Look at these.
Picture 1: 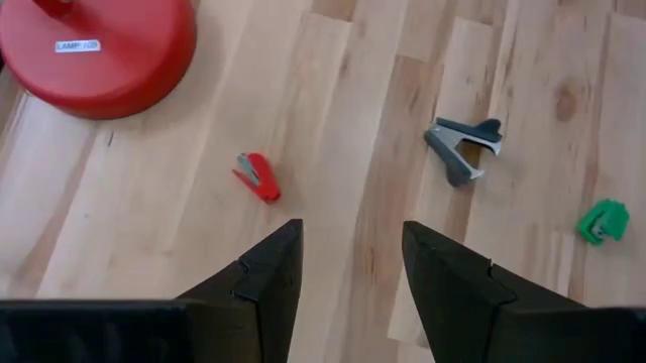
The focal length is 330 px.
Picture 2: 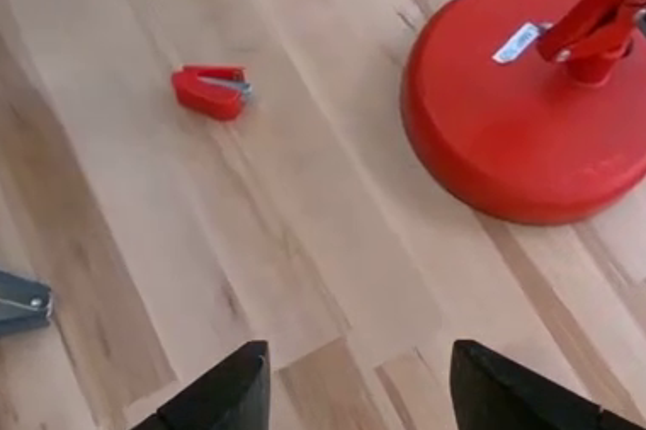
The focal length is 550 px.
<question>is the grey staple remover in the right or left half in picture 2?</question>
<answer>left</answer>
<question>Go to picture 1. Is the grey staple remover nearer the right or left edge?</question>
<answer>right</answer>
